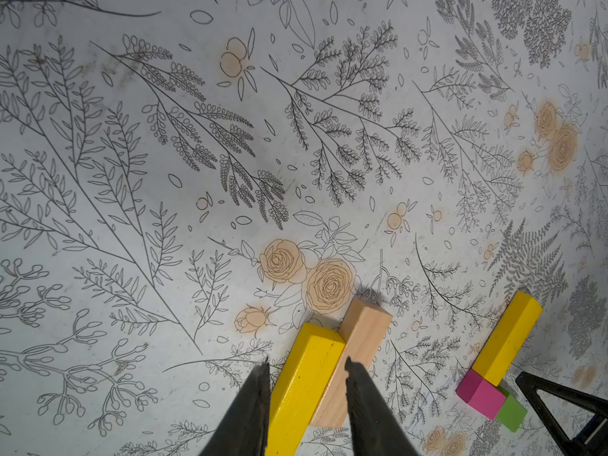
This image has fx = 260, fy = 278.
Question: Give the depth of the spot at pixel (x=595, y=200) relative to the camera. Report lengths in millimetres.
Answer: roughly 292 mm

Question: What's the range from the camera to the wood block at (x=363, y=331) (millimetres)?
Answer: roughly 181 mm

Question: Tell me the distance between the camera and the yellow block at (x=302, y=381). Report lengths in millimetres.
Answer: roughly 171 mm

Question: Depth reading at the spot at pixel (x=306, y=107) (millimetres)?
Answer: roughly 148 mm

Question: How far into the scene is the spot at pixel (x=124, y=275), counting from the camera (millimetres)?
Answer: roughly 131 mm

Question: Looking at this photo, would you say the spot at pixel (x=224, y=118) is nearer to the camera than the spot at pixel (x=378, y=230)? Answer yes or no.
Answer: yes

